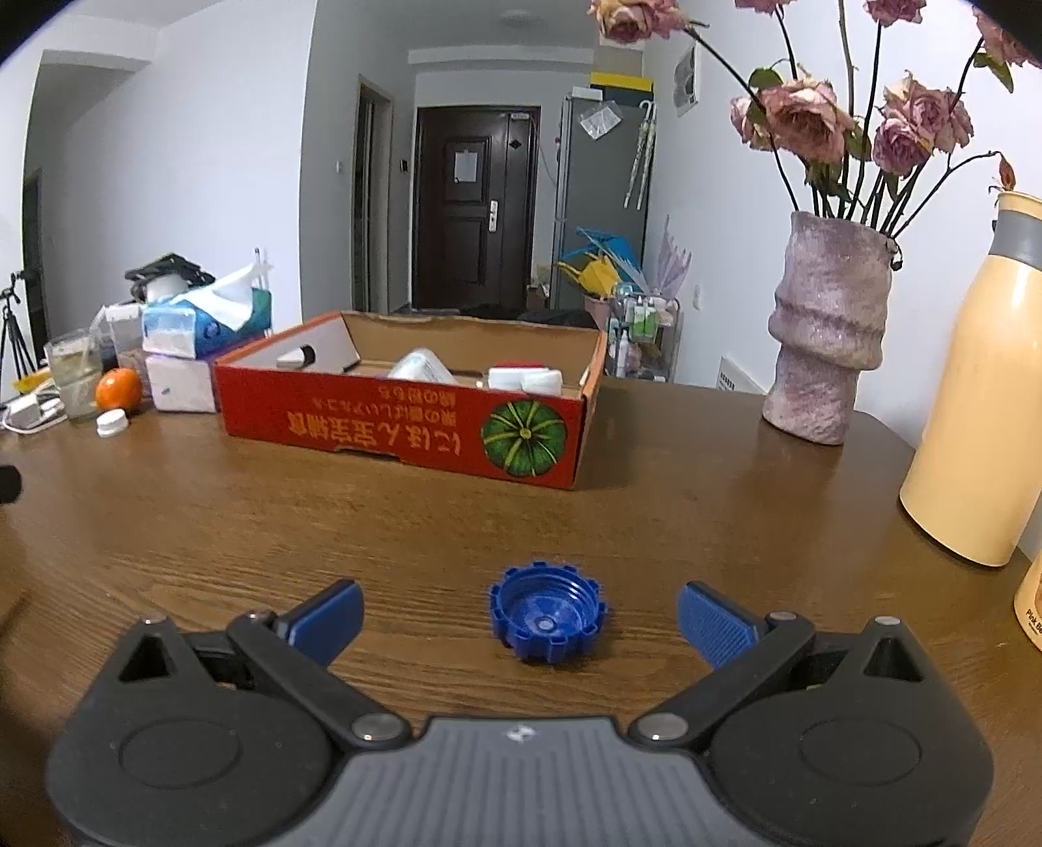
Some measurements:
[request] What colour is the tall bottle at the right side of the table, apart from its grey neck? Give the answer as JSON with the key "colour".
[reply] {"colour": "pale yellow-orange"}
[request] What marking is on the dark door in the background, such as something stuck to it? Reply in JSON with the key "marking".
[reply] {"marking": "a sheet of pale paper"}
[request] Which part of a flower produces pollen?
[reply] The anther
[request] Say the depth of the blue bottle cap at [549, 613]. Report lengths in centimeters.
[reply] 22.7
[request] would the blue bottle cap at [549, 613] be more than 4 cm across
[reply] Yes.
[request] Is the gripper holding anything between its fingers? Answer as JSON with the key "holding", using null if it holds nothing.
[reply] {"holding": null}
[request] What's the depth to the red cardboard box at [404, 424]? Report lengths in centimeters.
[reply] 34.9
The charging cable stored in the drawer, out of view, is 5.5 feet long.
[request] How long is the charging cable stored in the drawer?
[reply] 5.5 feet
